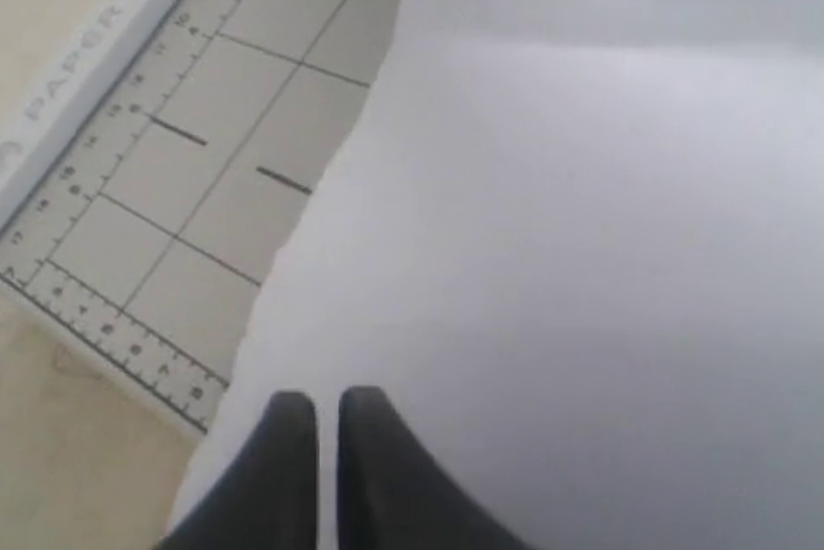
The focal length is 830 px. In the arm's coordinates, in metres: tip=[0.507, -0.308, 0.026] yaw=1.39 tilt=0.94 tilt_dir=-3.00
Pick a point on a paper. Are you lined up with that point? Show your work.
Paper: pixel (588, 232)
Spot straight below the gripper: (366, 502)
Gap right in the image: about 0.043 m
Gap up in the image: about 0.042 m
Image right, in the arm's axes = (cos(yaw), sin(yaw)) = (cos(1.39), sin(1.39)) = (0.180, 0.984)
Image up, in the arm's axes = (-sin(yaw), cos(yaw)) = (-0.984, 0.180)
Move = gap right * image right + gap up * image up = 0.043 * (0.180, 0.984) + 0.042 * (-0.984, 0.180) = (-0.034, 0.050) m
Target = tip + move = (0.507, -0.308) + (-0.034, 0.050) = (0.473, -0.258) m
Distance to move = sqrt((-0.034)^2 + 0.050^2) = 0.060 m
Lined up (within 0.02 m)? 0.060 >= 0.02, so no
